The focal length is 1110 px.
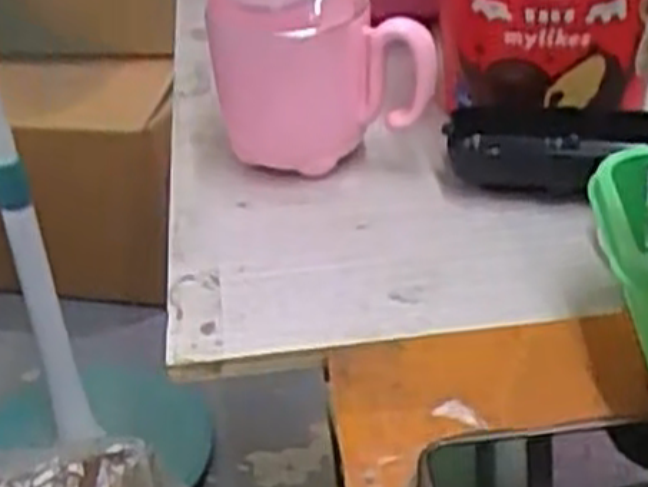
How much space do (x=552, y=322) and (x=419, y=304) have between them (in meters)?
0.056

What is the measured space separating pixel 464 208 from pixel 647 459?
0.153 meters

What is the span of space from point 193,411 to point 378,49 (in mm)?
961

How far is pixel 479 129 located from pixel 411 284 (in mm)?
113

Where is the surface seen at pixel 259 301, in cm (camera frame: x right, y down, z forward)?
(-2.7, 2.5, 47.2)

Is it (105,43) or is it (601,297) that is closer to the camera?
(601,297)

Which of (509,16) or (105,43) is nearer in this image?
(509,16)

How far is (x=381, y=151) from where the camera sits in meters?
0.561

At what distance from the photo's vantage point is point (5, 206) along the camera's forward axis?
120.0 centimetres

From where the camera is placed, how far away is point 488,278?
1.539 ft

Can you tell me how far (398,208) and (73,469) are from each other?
1.117ft

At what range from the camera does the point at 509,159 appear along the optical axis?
54.6 cm

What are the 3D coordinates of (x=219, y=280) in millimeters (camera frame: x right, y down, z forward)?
(-46, 16, 489)

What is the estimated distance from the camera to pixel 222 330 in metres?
0.456

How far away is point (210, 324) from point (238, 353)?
0.071 feet

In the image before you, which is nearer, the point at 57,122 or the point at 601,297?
the point at 601,297

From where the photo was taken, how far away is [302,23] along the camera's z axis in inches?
20.05

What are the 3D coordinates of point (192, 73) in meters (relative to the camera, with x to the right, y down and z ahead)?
(-0.076, -0.099, 0.647)

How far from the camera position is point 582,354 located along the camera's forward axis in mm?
432

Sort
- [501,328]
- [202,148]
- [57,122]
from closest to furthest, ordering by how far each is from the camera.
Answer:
1. [501,328]
2. [202,148]
3. [57,122]

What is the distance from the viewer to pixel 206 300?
0.484 metres

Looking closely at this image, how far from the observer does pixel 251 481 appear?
1.369 m

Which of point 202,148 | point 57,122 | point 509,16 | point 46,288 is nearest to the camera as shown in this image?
point 509,16
